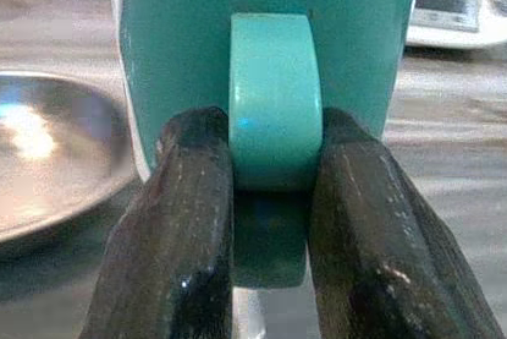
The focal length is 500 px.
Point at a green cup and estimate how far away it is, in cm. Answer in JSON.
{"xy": [259, 26], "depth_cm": 9.2}
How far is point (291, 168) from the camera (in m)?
0.078
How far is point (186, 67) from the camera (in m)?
0.108
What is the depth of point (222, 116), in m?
0.089
